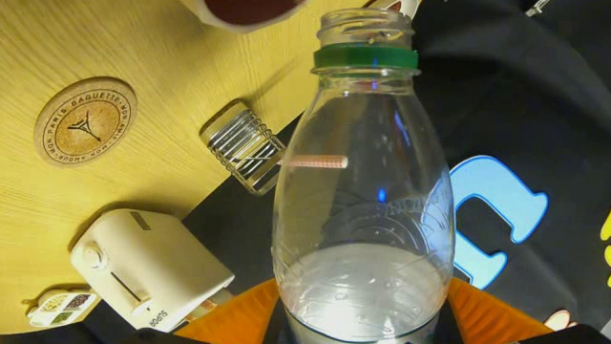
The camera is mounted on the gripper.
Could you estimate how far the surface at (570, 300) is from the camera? Close to 63.1 centimeters.
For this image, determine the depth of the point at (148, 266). Looks like 30.1 centimeters.
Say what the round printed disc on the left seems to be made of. Cork
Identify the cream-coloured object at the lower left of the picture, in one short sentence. It looks like a small toy toaster.
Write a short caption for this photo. Clear bottle held above a cluttered tabletop
